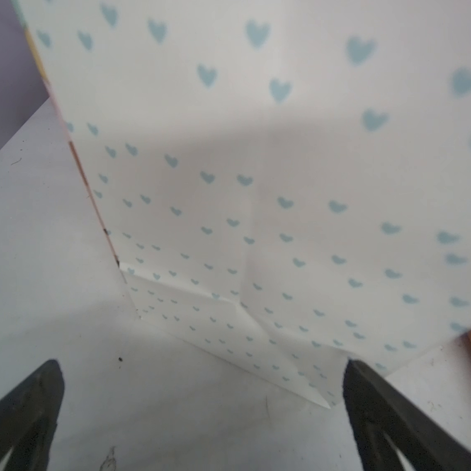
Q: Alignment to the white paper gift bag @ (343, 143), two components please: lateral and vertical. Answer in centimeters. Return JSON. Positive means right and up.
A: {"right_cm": 2.6, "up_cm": 7.6}
